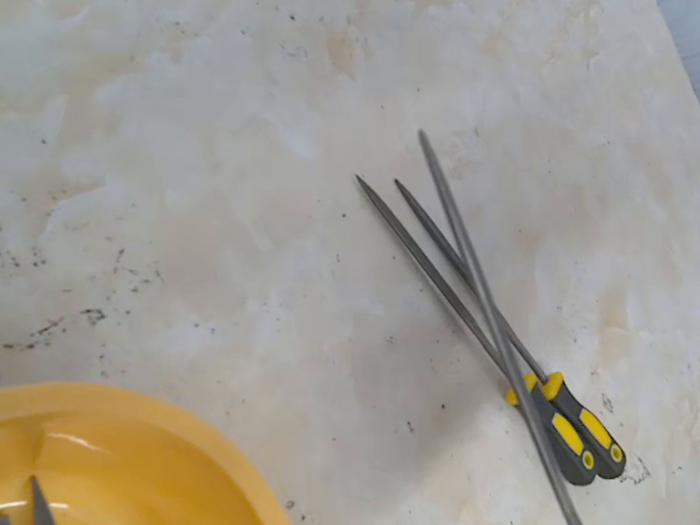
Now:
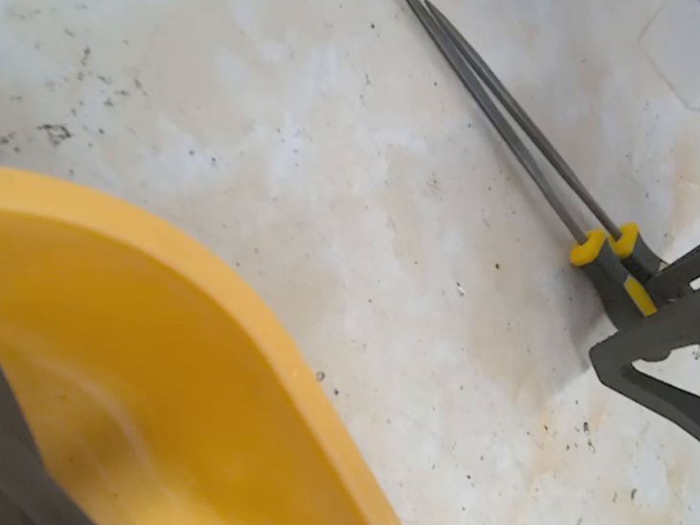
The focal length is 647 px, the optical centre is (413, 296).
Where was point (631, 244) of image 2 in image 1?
[557, 387]
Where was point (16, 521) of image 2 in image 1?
out of view
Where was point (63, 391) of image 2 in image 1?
[86, 522]
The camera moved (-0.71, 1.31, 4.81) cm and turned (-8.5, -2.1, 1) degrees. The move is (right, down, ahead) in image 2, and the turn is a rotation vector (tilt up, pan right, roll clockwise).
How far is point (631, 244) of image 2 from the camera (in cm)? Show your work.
In image 1: (557, 387)
Lens distortion: small
With the camera's turn undone = (557, 387) rotated by (8.5, 2.1, -1) degrees = (581, 288)
Shift in x = 581 - 631 = -50 px
Pixels from centre = 581 - 413 = 168 px
Depth = (focal length * move right - pixels from centre * move ahead) / shift = (647 * (-0.71) - 168 * 4.81) / (-50) = (-459.37 - 808.08) / (-50) = -1267.45 / (-50) = 25.3 cm
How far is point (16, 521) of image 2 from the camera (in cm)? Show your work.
In image 1: out of view, so can't triangulate
Depth by eye ≈ 12.7 cm
